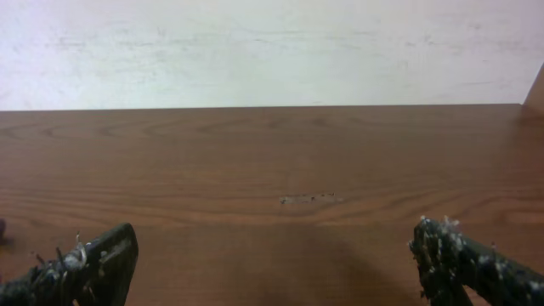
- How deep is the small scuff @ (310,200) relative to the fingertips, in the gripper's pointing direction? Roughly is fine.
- about 22 centimetres
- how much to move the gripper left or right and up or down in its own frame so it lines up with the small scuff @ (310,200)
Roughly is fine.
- right: 5 centimetres and down: 13 centimetres
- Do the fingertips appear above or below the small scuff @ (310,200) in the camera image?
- below
